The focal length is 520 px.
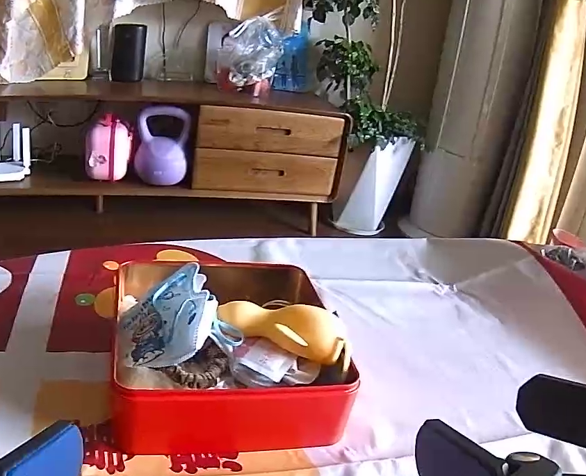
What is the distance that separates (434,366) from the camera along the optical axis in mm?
494

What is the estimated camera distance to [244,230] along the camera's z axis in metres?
1.799

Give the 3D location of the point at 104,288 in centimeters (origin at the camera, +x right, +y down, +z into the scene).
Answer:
(-19.6, 5.0, 51.6)

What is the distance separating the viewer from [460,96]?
5.873 feet

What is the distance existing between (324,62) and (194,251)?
1.367 meters

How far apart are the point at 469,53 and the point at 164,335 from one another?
171.3cm

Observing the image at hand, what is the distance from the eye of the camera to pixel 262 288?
505 mm

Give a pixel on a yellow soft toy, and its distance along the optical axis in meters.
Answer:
[290, 327], 0.378 meters

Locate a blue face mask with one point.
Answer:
[166, 322]

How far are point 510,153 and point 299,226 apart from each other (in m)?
0.825

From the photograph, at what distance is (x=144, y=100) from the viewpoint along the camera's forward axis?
1527 mm

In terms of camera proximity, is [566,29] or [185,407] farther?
[566,29]

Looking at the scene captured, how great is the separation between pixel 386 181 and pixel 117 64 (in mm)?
1047

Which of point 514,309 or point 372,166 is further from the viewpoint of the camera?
point 372,166

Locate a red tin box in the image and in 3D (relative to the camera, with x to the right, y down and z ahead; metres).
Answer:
[234,420], at (-0.039, 0.123, 0.336)

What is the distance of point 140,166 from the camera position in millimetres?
1639

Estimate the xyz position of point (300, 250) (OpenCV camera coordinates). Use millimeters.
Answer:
(10, 16, 676)

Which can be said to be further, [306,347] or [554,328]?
[554,328]

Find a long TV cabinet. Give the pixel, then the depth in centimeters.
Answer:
(151,94), 155.3 centimeters

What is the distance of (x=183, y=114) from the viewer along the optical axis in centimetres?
160.0

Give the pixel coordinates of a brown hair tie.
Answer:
(192, 372)

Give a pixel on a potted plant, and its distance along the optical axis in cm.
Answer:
(380, 115), 176.3 cm

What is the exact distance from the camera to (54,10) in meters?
1.491
